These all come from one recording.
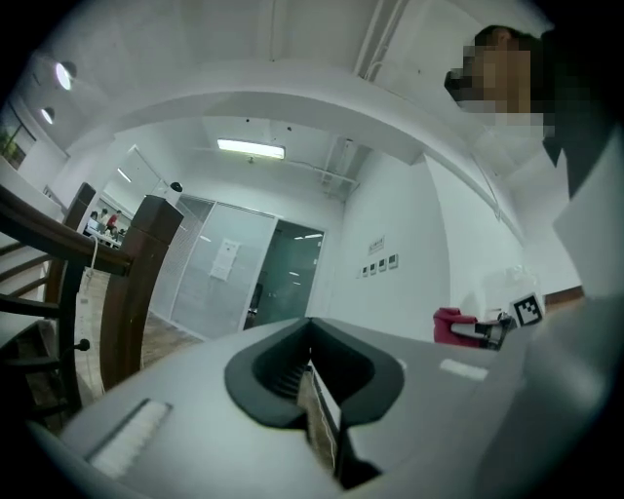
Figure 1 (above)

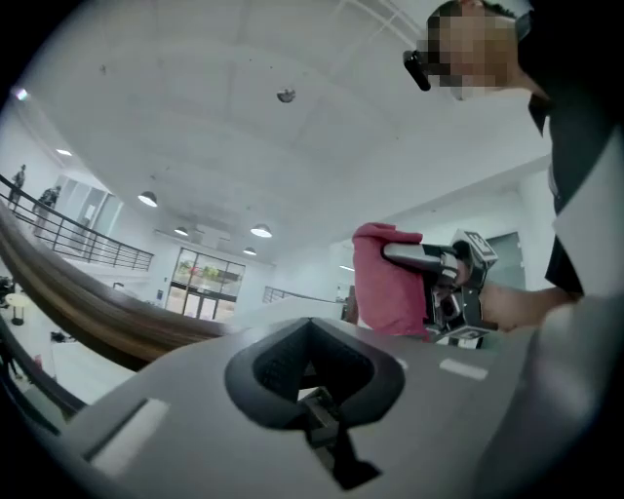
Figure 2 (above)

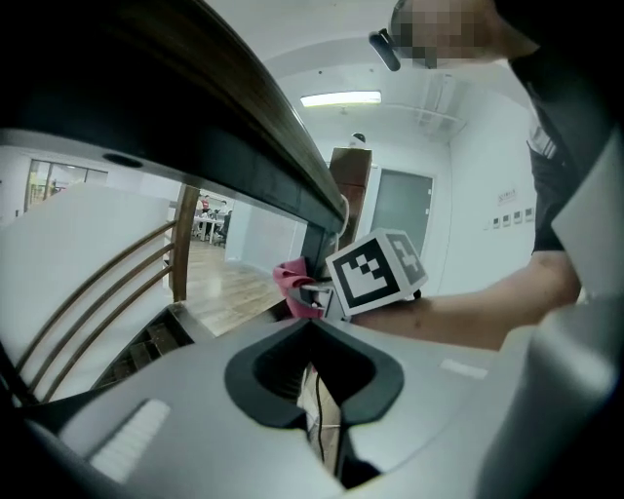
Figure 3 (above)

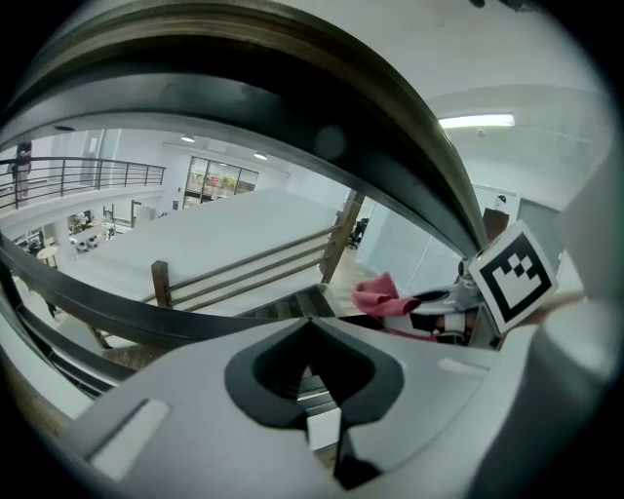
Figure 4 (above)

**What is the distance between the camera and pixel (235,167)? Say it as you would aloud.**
Five hundred forty-two centimetres

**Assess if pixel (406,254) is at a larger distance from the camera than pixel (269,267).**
Yes

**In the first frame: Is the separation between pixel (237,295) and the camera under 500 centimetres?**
Yes

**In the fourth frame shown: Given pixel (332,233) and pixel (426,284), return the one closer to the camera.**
Pixel (332,233)

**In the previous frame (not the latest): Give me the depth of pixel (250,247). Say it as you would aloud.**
Two hundred eighty-three centimetres

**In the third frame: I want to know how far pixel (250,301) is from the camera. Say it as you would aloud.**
One hundred forty-eight centimetres

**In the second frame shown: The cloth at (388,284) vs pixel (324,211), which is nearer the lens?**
The cloth at (388,284)

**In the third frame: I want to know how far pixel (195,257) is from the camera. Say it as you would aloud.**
Two hundred twenty-four centimetres

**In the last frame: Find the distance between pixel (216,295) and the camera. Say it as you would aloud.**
One hundred forty-one centimetres

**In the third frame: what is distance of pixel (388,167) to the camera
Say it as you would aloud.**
One hundred ninety centimetres

